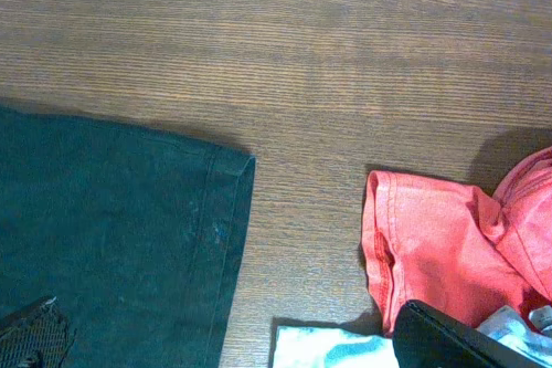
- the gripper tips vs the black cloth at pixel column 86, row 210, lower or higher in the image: lower
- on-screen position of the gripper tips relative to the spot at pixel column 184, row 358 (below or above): above
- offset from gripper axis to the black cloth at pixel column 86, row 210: 10.0cm to the left, 4.7cm down
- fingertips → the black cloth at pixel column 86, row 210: 18.3cm
